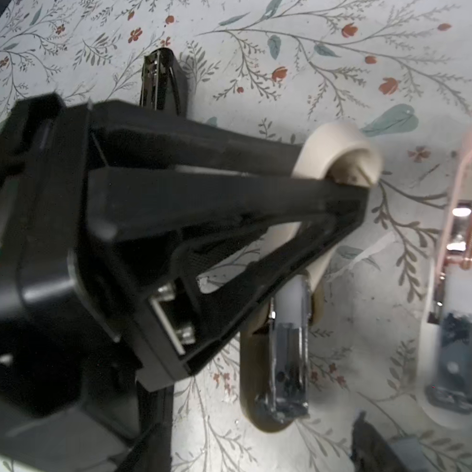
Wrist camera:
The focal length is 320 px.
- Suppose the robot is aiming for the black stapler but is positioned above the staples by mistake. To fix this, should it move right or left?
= left
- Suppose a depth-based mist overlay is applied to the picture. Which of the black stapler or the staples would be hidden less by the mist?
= the staples
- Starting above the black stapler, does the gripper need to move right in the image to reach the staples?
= yes
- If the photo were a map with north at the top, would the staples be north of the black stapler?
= no
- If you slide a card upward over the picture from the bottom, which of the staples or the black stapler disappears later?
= the black stapler
